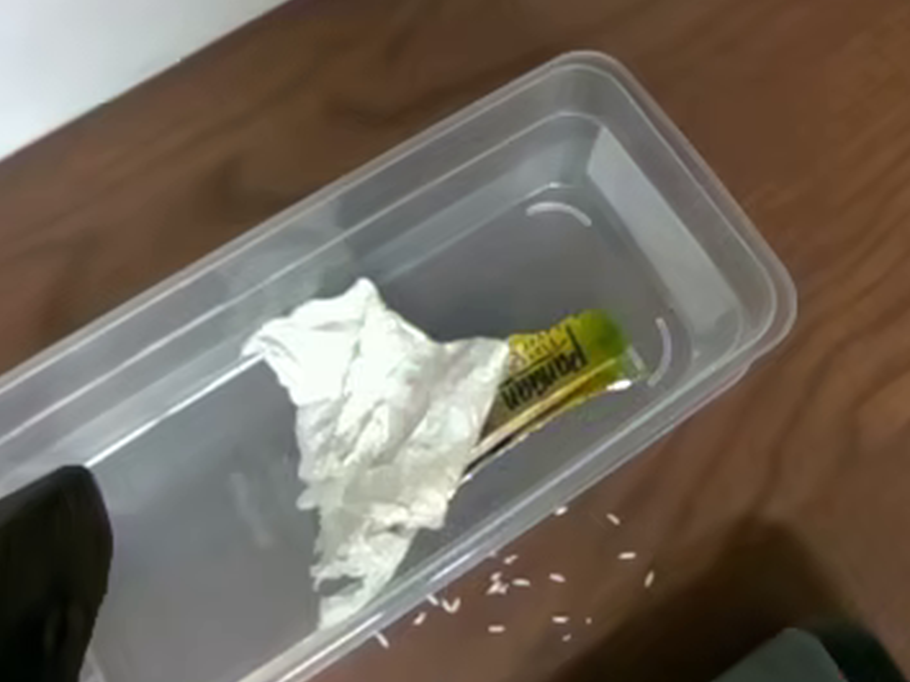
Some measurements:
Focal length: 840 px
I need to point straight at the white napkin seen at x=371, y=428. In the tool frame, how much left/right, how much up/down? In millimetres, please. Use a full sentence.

To center the white napkin seen at x=371, y=428 on the tool axis, the gripper moves 54 millimetres left and 140 millimetres down.

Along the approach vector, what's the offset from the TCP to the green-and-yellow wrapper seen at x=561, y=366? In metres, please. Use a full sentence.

Looking down the gripper's axis, the fingertips are behind the green-and-yellow wrapper seen at x=561, y=366 by 0.236 metres.

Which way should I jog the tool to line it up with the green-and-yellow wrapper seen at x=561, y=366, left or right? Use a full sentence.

The green-and-yellow wrapper seen at x=561, y=366 is positioned to the gripper's right.

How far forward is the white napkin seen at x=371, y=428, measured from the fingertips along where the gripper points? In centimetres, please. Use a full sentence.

In the pointing direction, the distance still to close between the jaws and the white napkin seen at x=371, y=428 is 20.1 centimetres.

